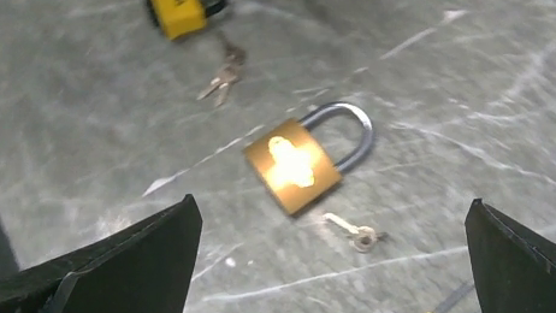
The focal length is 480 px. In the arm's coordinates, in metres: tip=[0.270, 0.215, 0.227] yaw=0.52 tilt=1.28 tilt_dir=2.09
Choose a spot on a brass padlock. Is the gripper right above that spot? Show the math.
Brass padlock: at (293, 164)
Where the gripper would land: (337, 295)
Error right in the picture ≈ -0.036 m
Error up in the picture ≈ 0.096 m
Picture right, in the arm's axes = (cos(yaw), sin(yaw)) = (cos(0.52), sin(0.52)) = (0.868, 0.497)
Picture up, in the arm's axes = (-sin(yaw), cos(yaw)) = (-0.497, 0.868)
Move = error right × picture right + error up × picture up = -0.036 × (0.868, 0.497) + 0.096 × (-0.497, 0.868) = (-0.079, 0.065) m
Goal = tip + move = (0.270, 0.215) + (-0.079, 0.065) = (0.191, 0.280) m
Length of the move = √((-0.079)² + 0.065²) = 0.102 m
Lined up (within 0.02 m)? 0.102 ≥ 0.02, so no
